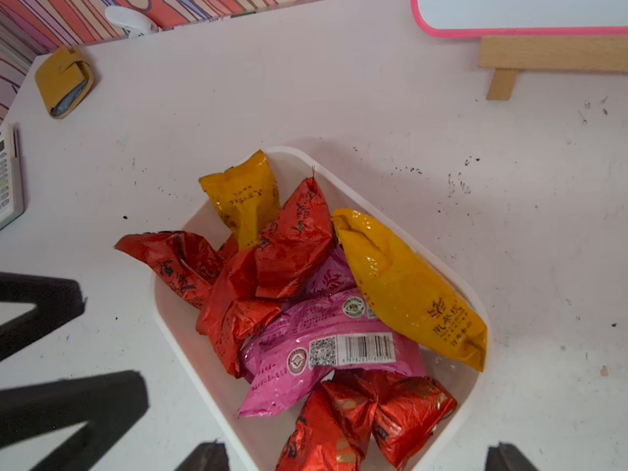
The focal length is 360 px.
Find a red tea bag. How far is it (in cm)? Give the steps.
Location: (296, 239)
Opposite edges: (256, 290), (327, 204)
Span in pixels = √((327 - 256)² + (290 - 204)²) = 112 px
Actual span ≈ 7.9 cm
Depth = focal length · actual span / span in pixels = 360 · 7.9 / 112 = 25.4 cm
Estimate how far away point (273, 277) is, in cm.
26.0
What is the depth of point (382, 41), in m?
0.394
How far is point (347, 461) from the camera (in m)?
0.198
